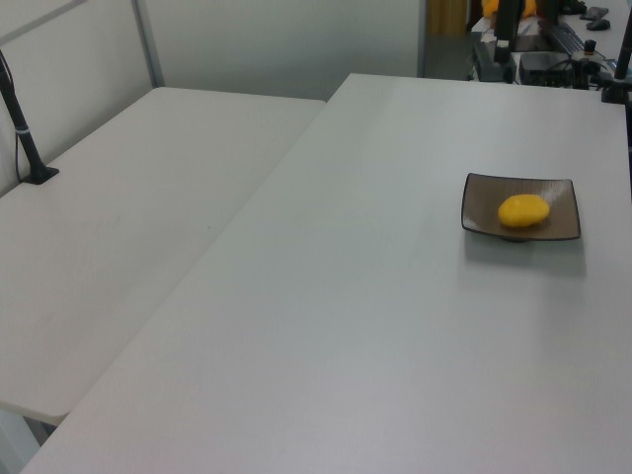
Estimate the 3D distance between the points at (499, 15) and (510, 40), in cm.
5.1
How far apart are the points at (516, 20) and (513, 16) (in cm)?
3.3
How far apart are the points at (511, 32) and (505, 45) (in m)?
0.032
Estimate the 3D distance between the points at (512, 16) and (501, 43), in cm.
5.0
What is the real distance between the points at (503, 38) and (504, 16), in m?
0.031
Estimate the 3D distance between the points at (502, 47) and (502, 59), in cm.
1.9
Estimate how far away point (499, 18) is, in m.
0.875
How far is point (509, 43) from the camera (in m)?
0.910
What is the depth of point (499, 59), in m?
0.923
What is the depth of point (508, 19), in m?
0.871
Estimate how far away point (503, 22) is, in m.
0.904
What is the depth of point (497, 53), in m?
0.918
